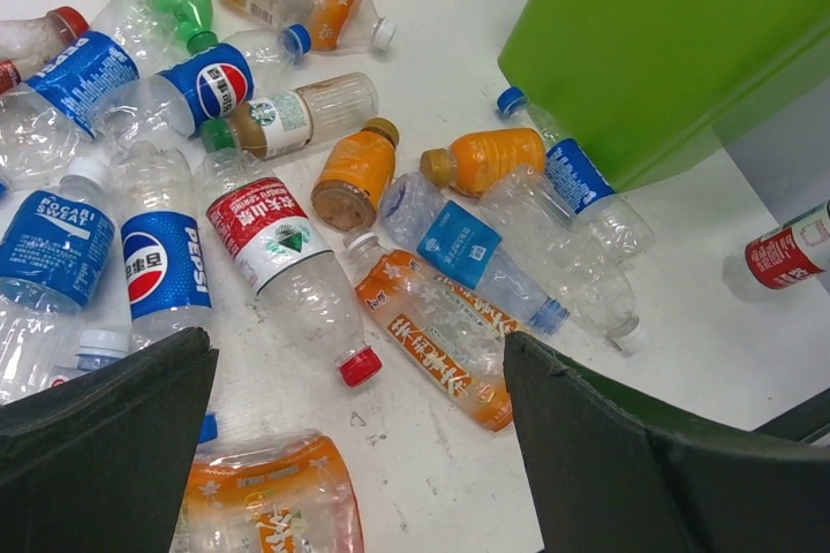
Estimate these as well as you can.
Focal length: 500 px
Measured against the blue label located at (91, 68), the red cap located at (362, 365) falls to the right in the image.
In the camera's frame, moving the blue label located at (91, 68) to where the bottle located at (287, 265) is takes 6.7in right, 6.5in down and 1.2in back.
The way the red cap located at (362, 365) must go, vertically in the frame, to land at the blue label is up.
